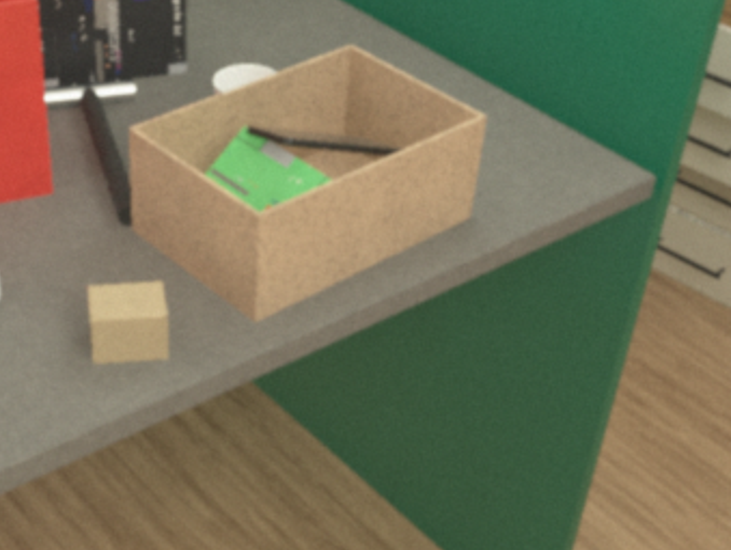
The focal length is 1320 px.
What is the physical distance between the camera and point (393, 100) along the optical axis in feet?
4.800

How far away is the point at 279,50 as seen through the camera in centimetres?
173.5

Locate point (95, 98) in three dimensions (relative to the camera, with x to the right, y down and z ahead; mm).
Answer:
(-316, -207, 1551)

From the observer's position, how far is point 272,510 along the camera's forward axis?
7.139 feet

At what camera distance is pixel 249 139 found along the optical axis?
1366 millimetres

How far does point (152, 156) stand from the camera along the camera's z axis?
129.6 cm

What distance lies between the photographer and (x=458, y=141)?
1.362 meters

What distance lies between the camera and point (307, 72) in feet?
4.761

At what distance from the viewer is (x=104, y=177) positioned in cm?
143.7

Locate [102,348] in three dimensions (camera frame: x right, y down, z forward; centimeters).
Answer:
(-23.9, 6.6, 118.7)

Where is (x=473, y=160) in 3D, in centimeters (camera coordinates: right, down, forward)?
(10.9, -11.6, 139.8)

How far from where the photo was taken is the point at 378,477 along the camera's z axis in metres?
2.212
